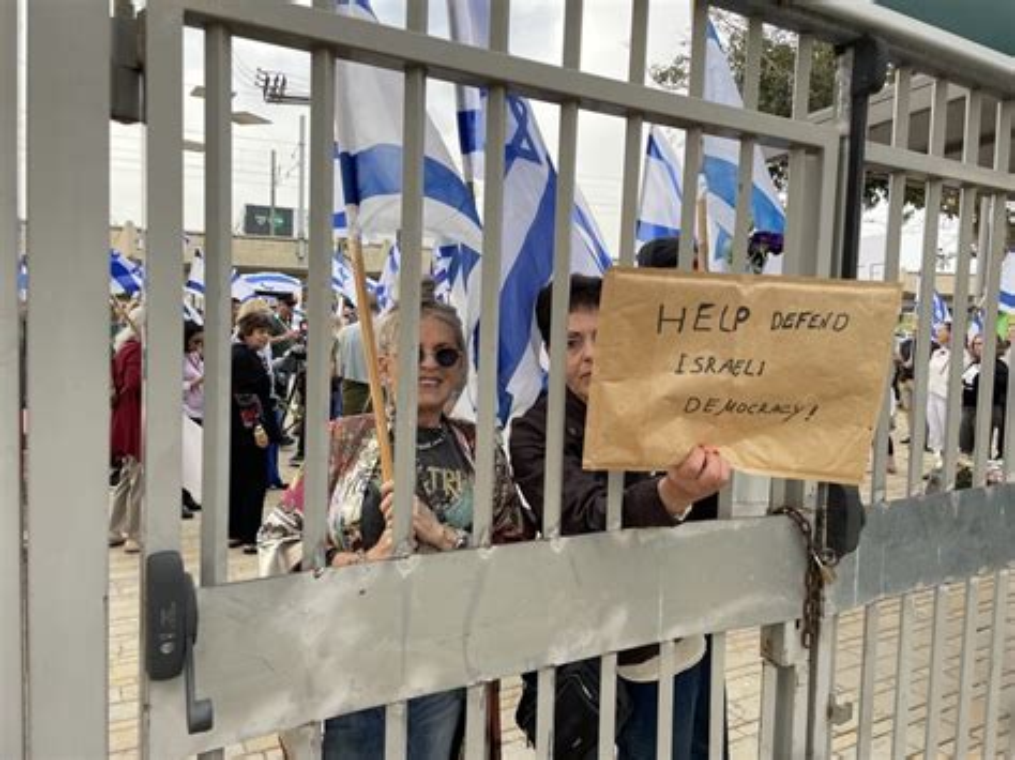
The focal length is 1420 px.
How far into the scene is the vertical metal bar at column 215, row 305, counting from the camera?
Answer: Its depth is about 1.831 metres.
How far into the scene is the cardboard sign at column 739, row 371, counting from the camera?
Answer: Its depth is about 2.130 metres.
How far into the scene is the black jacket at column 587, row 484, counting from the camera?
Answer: Its depth is about 2.234 metres.
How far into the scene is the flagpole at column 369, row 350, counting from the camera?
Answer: Its depth is about 2.141 metres.
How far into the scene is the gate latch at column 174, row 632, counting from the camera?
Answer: Its depth is about 1.790 metres.
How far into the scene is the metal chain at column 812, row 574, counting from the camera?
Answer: Its depth is about 2.368 metres.
